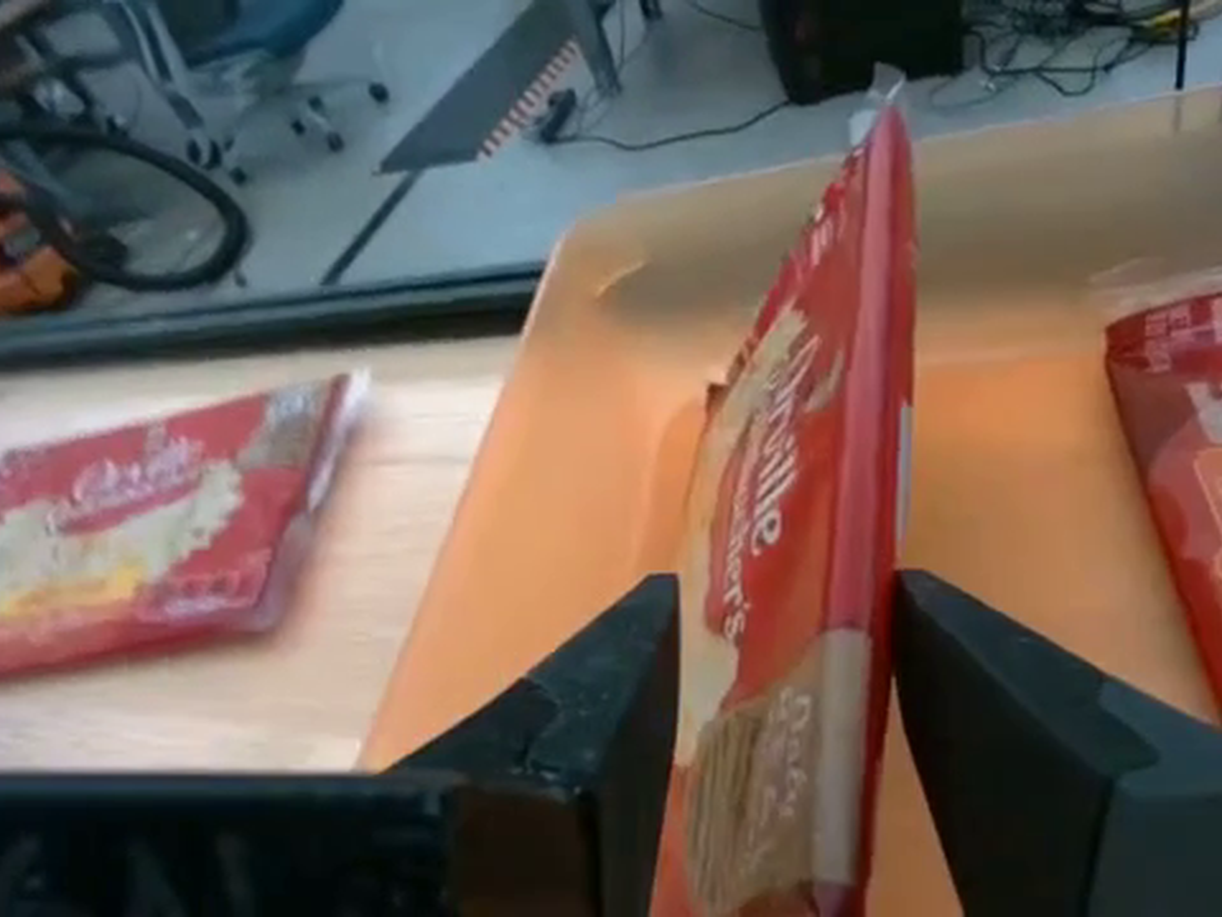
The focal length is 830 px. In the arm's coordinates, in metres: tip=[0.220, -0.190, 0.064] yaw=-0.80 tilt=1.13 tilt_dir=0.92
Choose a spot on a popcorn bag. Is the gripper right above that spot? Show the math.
Popcorn bag: at (813, 510)
Going straight down, the gripper lands at: (779, 603)
Gap right in the image: about 0.007 m
Gap up in the image: about 0.010 m
Image right, in the arm's axes = (cos(yaw), sin(yaw)) = (cos(-0.80), sin(-0.80)) = (0.697, -0.717)
Image up, in the arm's axes = (-sin(yaw), cos(yaw)) = (0.717, 0.697)
Move = gap right * image right + gap up * image up = 0.007 * (0.697, -0.717) + 0.010 * (0.717, 0.697) = (0.012, 0.002) m
Target = tip + move = (0.220, -0.190) + (0.012, 0.002) = (0.232, -0.188) m
Distance to move = sqrt(0.012^2 + 0.002^2) = 0.012 m
Lined up (within 0.02 m)? 0.012 < 0.02, so yes
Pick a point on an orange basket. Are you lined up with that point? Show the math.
Orange basket: at (1042, 436)
Going straight down, the gripper lands at: (779, 603)
Gap right in the image: about 0.057 m
Gap up in the image: about 0.087 m
Image right, in the arm's axes = (cos(yaw), sin(yaw)) = (cos(-0.80), sin(-0.80)) = (0.697, -0.717)
Image up, in the arm's axes = (-sin(yaw), cos(yaw)) = (0.717, 0.697)
Move = gap right * image right + gap up * image up = 0.057 * (0.697, -0.717) + 0.087 * (0.717, 0.697) = (0.102, 0.020) m
Target = tip + move = (0.220, -0.190) + (0.102, 0.020) = (0.322, -0.170) m
Distance to move = sqrt(0.102^2 + 0.020^2) = 0.104 m
Lined up (within 0.02 m)? 0.104 >= 0.02, so no
